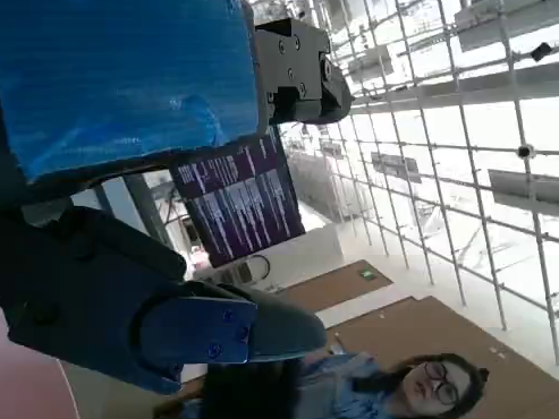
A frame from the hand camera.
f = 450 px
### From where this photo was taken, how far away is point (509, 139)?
Point (509, 139) sits about 320.8 centimetres away.

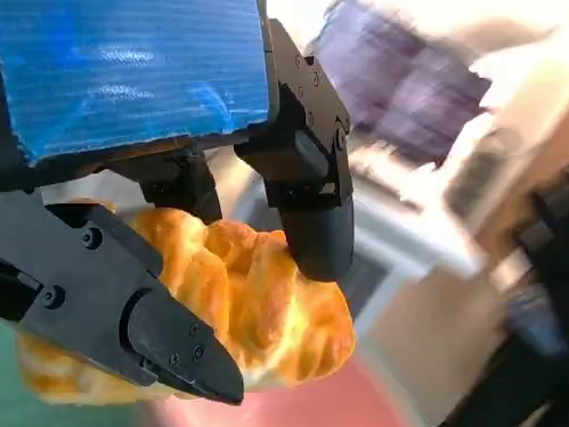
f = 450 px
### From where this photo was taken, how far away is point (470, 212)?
Point (470, 212) sits about 467.5 centimetres away.

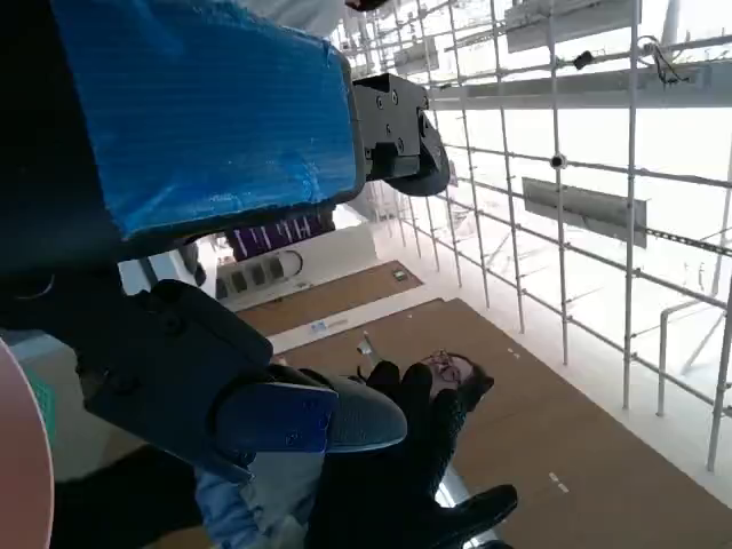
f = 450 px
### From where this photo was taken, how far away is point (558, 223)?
Point (558, 223) sits about 331.6 centimetres away.

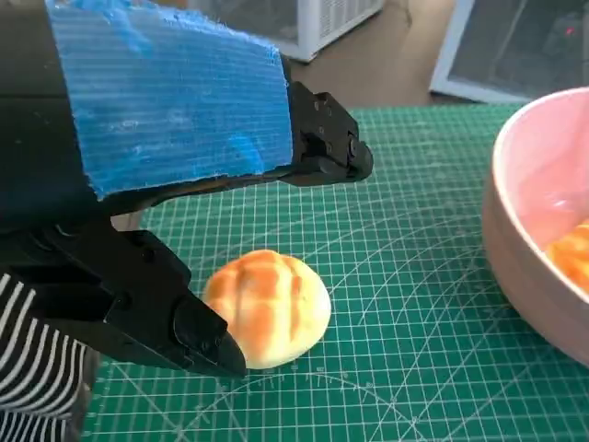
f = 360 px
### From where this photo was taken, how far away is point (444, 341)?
Point (444, 341) sits about 23.5 centimetres away.

